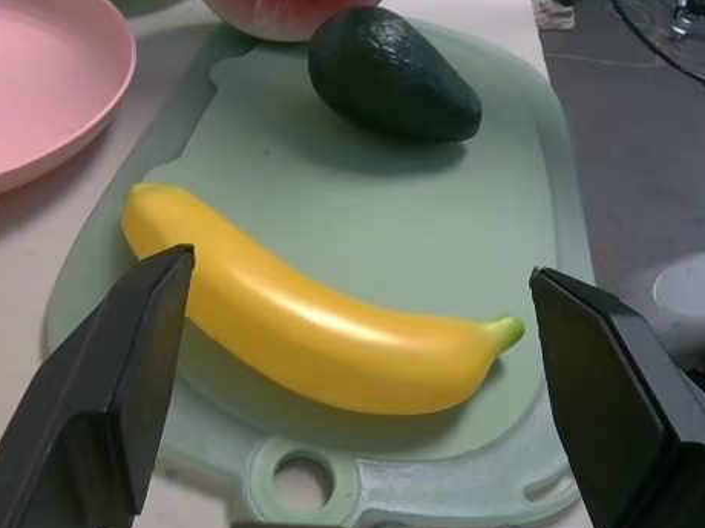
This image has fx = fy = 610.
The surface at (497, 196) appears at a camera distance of 30 cm.
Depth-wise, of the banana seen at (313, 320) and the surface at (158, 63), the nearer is the banana seen at (313, 320).
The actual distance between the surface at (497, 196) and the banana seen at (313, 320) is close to 15 cm.
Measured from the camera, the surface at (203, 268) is 20 cm away.
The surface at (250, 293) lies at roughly 19 cm from the camera.
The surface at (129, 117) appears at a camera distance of 29 cm.
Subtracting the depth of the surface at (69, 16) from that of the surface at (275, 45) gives 5 cm.
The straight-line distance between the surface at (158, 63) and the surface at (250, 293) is 19 cm.
